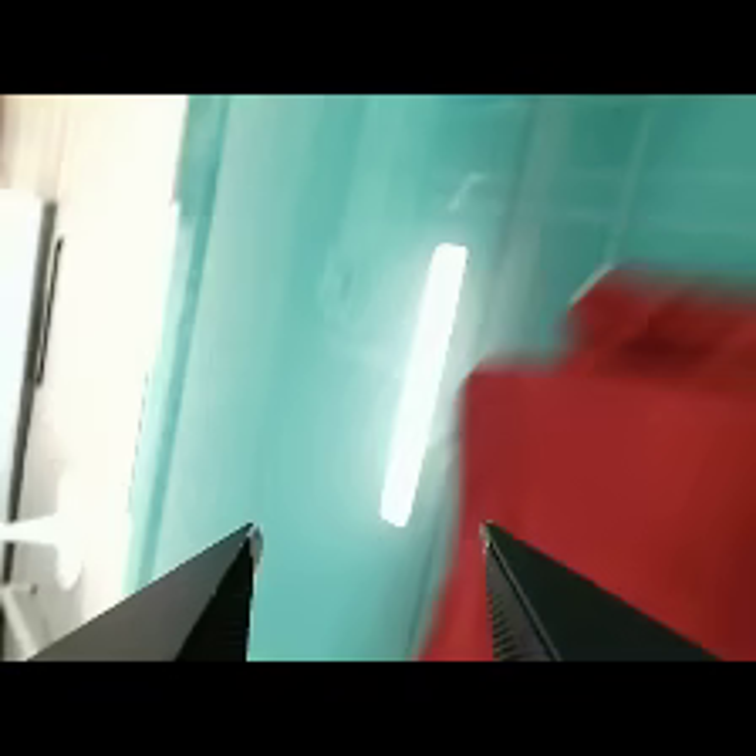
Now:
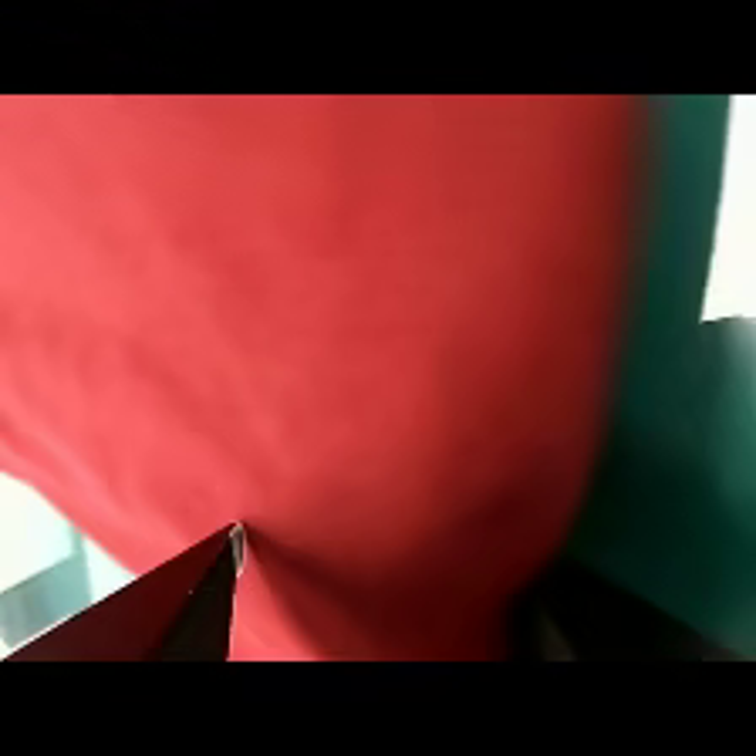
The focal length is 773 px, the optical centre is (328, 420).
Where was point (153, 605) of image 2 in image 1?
on the gripper
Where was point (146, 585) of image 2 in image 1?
on the gripper
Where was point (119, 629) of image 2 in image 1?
on the gripper
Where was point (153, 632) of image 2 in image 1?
on the gripper
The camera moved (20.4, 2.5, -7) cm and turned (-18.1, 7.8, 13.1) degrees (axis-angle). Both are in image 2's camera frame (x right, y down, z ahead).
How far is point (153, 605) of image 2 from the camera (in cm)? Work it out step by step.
In image 1: it moves with the camera, so can't triangulate
Depth by eye ≈ 12.5 cm
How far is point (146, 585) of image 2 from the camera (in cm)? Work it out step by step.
In image 1: it moves with the camera, so can't triangulate
Depth by eye ≈ 13.3 cm
